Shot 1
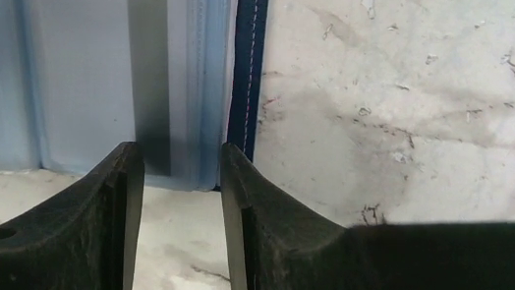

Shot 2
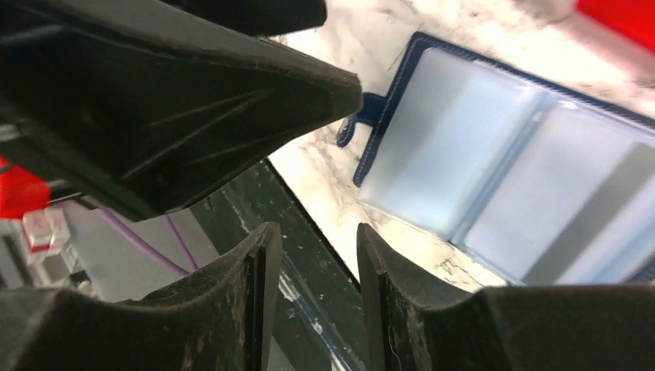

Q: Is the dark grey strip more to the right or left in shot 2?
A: Right.
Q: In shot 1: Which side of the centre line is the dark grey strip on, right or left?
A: Left.
